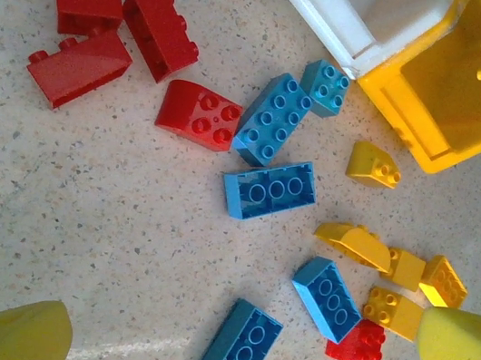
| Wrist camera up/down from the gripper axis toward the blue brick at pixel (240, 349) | down |
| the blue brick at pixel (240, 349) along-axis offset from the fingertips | 10.1 cm |
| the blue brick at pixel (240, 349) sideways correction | left: 0.1 cm |
